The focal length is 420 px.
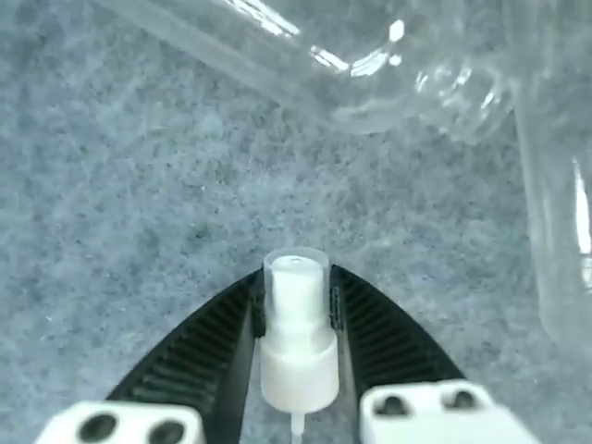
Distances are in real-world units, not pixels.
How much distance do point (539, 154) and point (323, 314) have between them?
0.071 metres

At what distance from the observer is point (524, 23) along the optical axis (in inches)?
3.99

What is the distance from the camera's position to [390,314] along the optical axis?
102mm

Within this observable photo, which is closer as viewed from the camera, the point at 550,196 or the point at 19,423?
the point at 550,196

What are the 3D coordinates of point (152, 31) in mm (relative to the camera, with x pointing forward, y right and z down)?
(111, -38, -50)

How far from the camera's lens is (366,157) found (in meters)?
0.114

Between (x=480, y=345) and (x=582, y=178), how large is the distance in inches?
2.14

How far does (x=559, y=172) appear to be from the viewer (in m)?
0.110

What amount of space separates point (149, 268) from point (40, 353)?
54 millimetres

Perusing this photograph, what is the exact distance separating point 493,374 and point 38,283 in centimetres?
14.6

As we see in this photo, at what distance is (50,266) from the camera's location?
0.134m

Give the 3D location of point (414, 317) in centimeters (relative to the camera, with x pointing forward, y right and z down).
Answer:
(12.5, 3.5, 2.8)

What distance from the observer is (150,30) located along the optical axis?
0.111 metres

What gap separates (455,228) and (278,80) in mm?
63

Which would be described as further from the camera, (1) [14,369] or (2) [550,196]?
(1) [14,369]

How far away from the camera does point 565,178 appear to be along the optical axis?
0.110 meters

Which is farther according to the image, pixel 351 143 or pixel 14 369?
pixel 14 369

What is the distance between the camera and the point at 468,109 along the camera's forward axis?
10.8cm

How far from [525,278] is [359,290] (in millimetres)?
48

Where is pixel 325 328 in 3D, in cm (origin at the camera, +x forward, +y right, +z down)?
(11.8, 0.8, 3.0)

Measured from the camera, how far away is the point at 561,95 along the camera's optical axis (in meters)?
0.105
